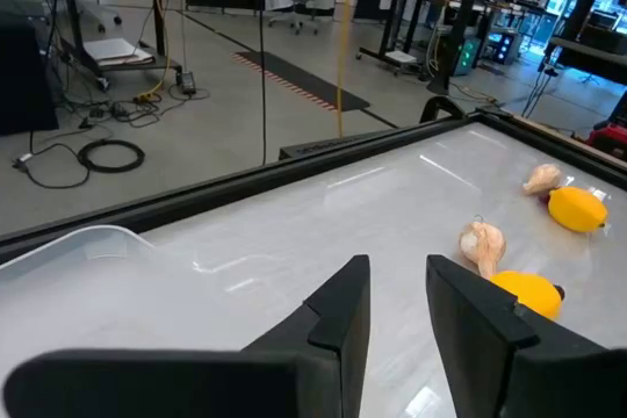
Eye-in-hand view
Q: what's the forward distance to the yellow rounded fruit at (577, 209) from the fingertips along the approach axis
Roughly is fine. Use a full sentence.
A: The forward distance from the fingertips along the gripper's axis to the yellow rounded fruit at (577, 209) is 0.33 m.
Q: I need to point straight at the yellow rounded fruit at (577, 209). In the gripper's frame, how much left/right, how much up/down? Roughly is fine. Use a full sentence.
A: The sideways and vertical offset from the gripper's axis to the yellow rounded fruit at (577, 209) is 0.25 m right and 0.09 m down.
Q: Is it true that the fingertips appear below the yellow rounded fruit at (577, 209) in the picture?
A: Yes.
